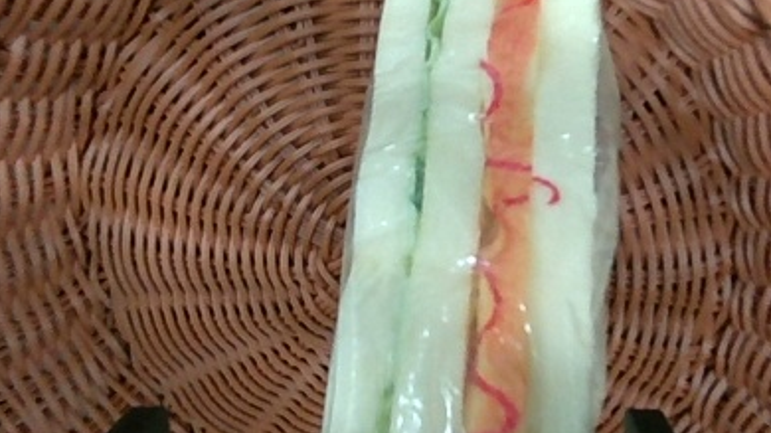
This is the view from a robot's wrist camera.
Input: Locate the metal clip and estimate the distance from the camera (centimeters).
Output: No metal clip in view, so I can't say.
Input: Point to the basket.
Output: 60,125
